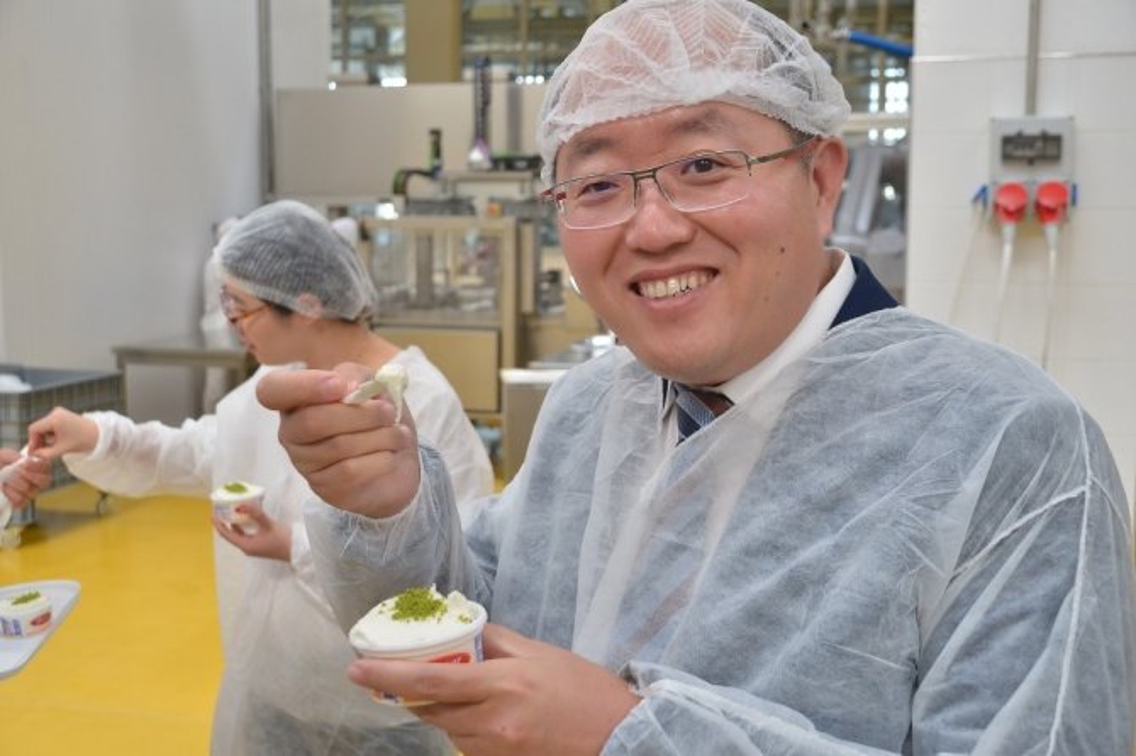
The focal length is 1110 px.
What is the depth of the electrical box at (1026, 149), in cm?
264.3
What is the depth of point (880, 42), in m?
3.934
